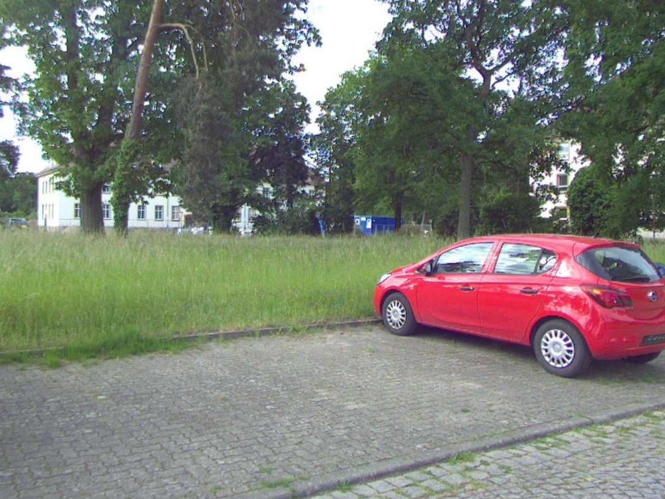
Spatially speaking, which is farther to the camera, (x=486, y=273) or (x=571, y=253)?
(x=486, y=273)

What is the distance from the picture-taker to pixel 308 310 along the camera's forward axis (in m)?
9.38

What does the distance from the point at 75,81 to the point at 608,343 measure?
93.3 feet

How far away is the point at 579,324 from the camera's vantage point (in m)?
6.87

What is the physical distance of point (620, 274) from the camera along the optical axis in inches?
281

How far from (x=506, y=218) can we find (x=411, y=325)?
31.5m

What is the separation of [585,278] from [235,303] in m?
4.64

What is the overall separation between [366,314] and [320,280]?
3.25ft

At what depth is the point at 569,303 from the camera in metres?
6.95

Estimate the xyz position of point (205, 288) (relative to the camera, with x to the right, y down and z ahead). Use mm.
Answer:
(-1967, 585, 9323)

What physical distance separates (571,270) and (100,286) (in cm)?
572

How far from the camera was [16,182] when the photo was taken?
130 feet

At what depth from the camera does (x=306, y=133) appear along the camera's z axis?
194ft

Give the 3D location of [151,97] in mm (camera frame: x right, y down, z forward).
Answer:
(-8006, -6478, 26246)

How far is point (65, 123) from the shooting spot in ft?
91.2

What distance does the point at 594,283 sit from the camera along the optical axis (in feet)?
22.9

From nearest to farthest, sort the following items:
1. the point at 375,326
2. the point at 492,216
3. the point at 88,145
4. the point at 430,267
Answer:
the point at 430,267, the point at 375,326, the point at 88,145, the point at 492,216

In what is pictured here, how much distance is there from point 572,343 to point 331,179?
155 ft

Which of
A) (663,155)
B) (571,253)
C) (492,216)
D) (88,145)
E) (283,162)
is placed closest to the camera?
(571,253)

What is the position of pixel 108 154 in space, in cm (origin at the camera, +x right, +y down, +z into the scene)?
(-1047, -425, 2765)

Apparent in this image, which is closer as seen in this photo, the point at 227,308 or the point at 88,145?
the point at 227,308

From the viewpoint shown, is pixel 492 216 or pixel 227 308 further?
pixel 492 216

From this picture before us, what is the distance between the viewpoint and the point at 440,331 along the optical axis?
9.05 metres
